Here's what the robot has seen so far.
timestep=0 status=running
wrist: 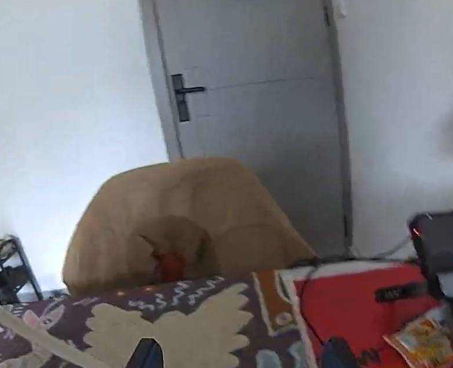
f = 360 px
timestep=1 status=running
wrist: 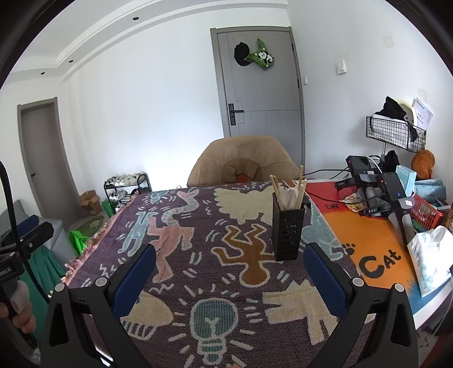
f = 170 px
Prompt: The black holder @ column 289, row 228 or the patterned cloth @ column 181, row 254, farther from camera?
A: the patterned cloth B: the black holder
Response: A

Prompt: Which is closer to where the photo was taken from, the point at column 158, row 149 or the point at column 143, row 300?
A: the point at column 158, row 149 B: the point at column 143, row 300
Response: B

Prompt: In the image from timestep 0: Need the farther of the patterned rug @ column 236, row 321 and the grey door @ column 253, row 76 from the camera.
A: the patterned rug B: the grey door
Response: B

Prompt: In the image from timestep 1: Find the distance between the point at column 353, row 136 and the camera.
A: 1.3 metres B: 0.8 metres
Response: B

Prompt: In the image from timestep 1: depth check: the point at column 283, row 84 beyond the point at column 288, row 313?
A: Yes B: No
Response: A

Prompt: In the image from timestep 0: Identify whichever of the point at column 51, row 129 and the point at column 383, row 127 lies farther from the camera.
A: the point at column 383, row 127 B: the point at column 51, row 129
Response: B

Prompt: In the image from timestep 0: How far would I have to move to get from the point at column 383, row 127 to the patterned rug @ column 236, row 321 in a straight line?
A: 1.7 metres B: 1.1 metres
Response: B

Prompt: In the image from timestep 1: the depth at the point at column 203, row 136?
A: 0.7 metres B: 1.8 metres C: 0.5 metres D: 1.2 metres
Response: B

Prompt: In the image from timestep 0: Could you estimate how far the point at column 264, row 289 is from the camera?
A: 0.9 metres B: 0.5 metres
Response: B

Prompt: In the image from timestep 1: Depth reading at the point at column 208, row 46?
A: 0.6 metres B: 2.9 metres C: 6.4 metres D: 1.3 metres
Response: D

